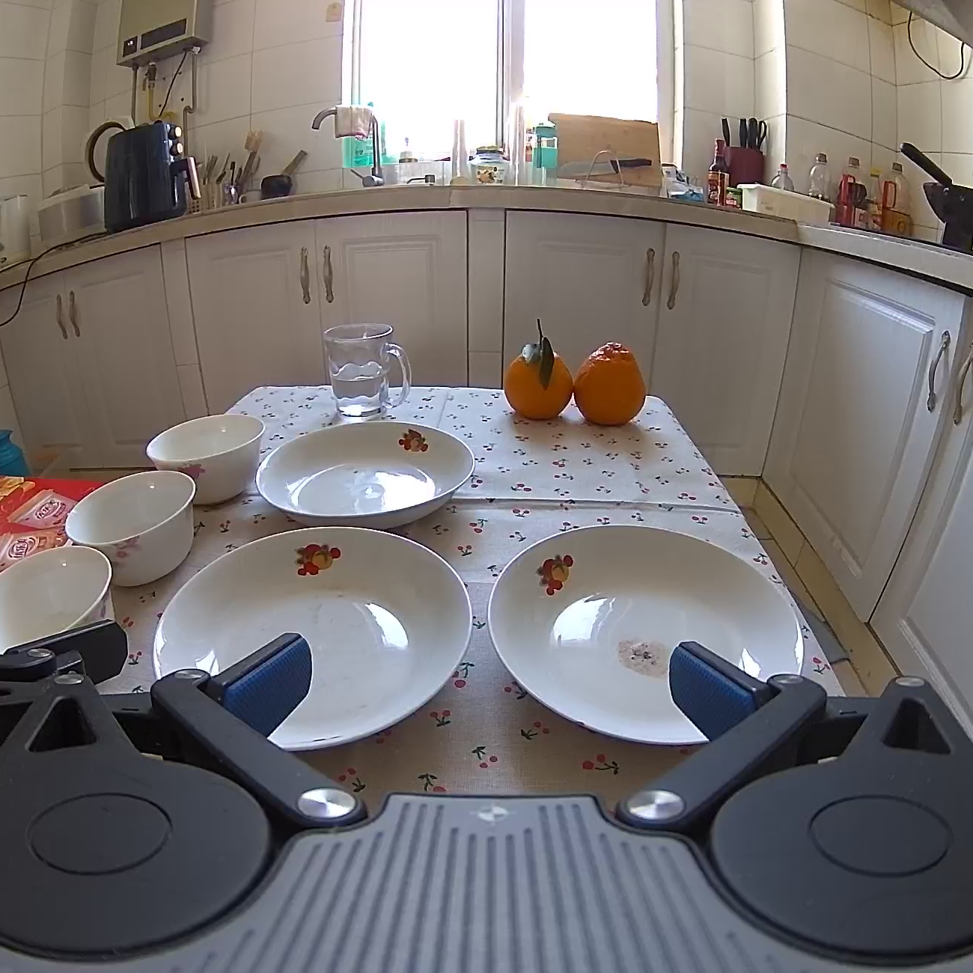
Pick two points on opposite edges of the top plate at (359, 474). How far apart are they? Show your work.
True size ≈ 17.9 cm
Opposite edges: (257, 475), (470, 475)
Size in pixels = 470 - 257 = 213 px
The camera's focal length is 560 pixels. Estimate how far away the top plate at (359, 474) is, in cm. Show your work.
Distance from the camera = focal length * true size / size in pixels = 560 * 17.9 / 213 = 47.1 cm
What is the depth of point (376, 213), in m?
1.147
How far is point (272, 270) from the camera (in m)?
1.214
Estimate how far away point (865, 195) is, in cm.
114.5
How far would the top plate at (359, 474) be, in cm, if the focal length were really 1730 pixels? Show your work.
Distance from the camera = focal length * true size / size in pixels = 1730 * 17.9 / 213 = 145.4 cm
